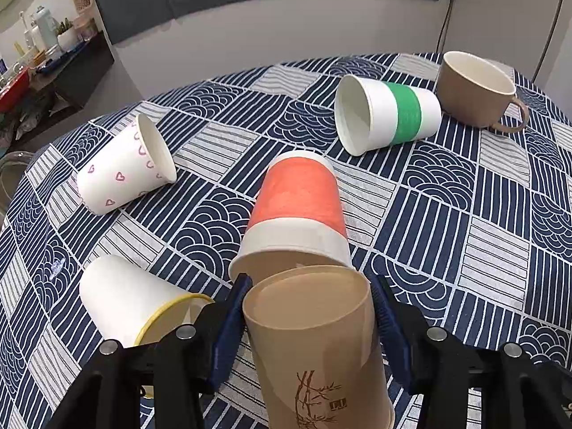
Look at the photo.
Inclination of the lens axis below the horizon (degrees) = 57
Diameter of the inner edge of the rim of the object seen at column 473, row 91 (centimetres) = 8.8
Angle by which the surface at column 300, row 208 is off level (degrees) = 18
